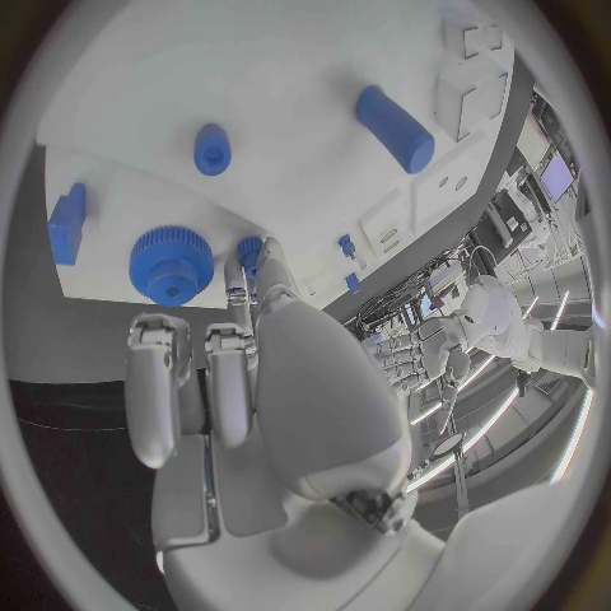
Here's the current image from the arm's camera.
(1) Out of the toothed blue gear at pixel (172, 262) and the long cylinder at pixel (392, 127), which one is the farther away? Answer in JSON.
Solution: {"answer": "toothed blue gear"}
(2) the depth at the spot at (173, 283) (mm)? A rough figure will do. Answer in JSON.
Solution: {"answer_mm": 90}
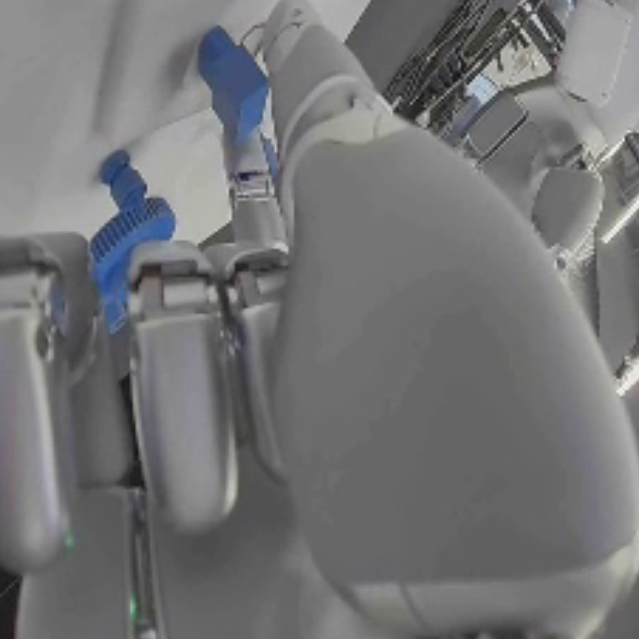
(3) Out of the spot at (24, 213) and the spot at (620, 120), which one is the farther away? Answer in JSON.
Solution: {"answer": "spot at (620, 120)"}
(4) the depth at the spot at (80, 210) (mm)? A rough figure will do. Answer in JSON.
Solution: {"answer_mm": 137}
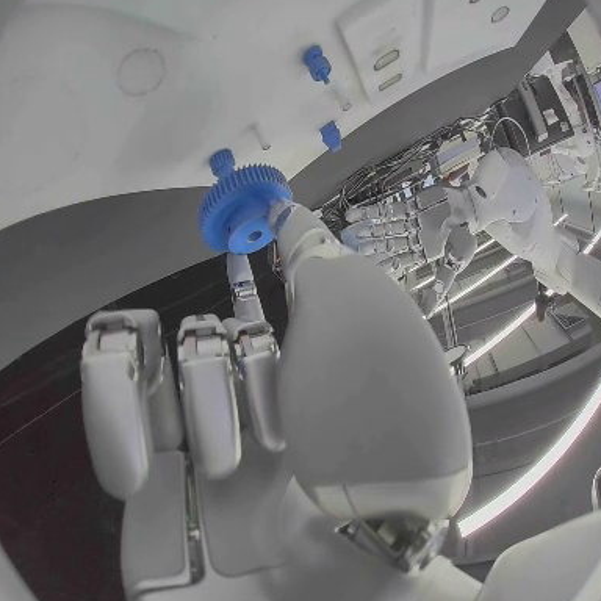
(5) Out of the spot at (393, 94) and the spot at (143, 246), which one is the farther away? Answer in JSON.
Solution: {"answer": "spot at (143, 246)"}
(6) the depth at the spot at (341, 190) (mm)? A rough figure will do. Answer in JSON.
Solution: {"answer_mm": 555}
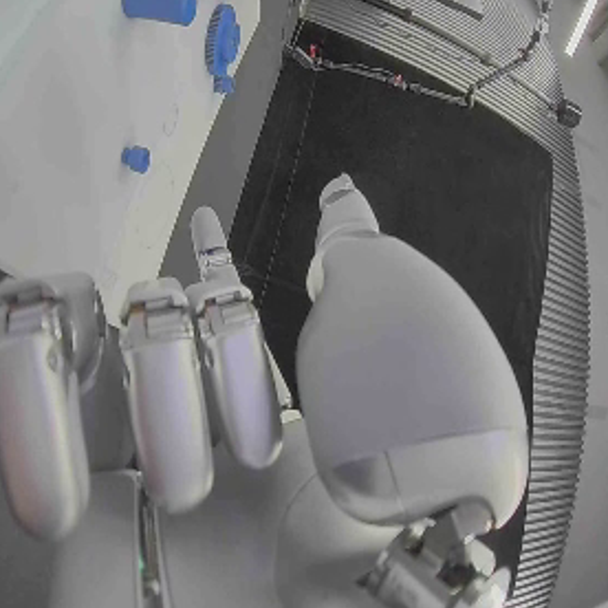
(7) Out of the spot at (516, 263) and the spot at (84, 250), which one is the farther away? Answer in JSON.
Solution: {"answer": "spot at (516, 263)"}
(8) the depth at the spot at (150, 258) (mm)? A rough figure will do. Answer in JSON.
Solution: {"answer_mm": 256}
